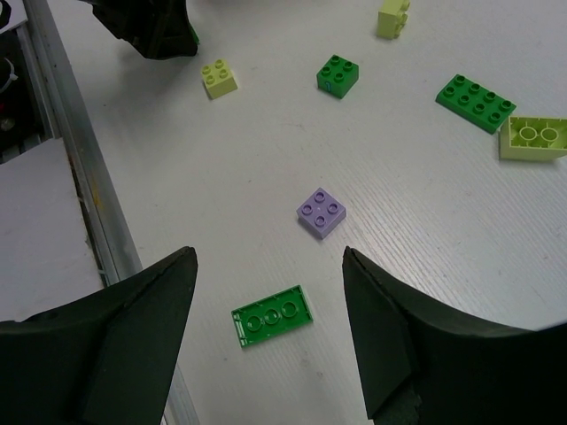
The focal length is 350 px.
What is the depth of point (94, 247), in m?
0.358
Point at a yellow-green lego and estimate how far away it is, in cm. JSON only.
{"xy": [219, 81], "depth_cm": 38.1}
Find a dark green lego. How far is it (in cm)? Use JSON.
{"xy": [337, 75], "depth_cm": 35.3}
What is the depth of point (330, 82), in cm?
35.4
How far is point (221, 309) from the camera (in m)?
0.313
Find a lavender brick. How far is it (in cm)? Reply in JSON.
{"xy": [322, 212], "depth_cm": 30.6}
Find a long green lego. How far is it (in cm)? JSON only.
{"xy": [479, 105], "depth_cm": 32.3}
